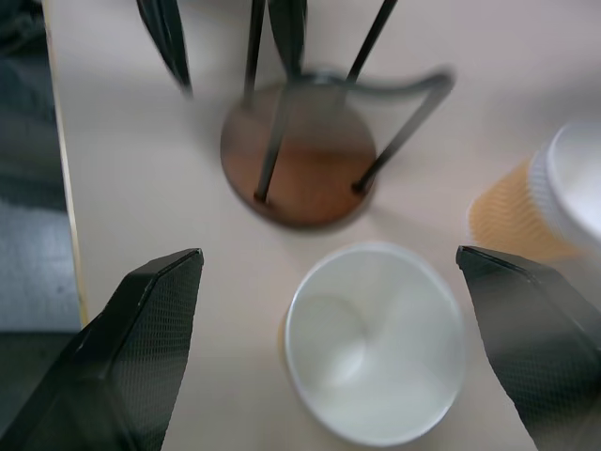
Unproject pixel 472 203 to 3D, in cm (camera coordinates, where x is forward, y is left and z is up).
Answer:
(26.9, -12.9, 1.5)

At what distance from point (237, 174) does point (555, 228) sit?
0.617ft

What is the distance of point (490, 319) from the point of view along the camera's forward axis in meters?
0.087

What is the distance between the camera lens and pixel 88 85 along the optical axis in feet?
0.780

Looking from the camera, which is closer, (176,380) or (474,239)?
(176,380)

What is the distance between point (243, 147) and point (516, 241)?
18.4 centimetres

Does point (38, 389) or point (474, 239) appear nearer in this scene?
point (38, 389)

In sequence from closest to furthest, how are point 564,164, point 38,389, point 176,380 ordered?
point 38,389 → point 176,380 → point 564,164

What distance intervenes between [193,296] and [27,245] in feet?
3.159

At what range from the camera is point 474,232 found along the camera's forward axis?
26.2 cm

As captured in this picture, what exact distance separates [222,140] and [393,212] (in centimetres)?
12.6

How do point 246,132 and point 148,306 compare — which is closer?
point 148,306

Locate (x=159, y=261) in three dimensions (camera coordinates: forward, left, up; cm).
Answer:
(8.7, 3.2, -0.9)

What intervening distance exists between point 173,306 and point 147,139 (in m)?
0.184

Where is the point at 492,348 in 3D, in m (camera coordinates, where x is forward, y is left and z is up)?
(0.086, -0.046, -0.029)

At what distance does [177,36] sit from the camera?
0.166 m

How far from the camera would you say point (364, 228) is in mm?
248

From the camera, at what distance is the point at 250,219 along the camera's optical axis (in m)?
0.234

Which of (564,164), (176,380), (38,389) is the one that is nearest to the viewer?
(38,389)

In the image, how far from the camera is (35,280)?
2.740 ft

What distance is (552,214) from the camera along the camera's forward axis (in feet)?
0.656

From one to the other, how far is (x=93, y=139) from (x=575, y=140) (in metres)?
0.285

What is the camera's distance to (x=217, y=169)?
239mm
